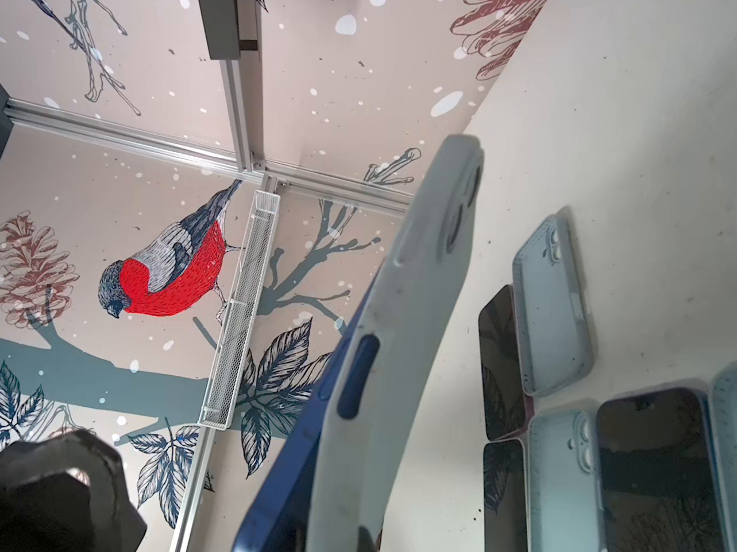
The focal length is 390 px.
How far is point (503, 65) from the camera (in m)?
0.573
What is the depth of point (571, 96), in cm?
38.0
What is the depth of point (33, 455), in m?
0.126
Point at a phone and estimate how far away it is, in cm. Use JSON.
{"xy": [666, 547], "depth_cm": 20.7}
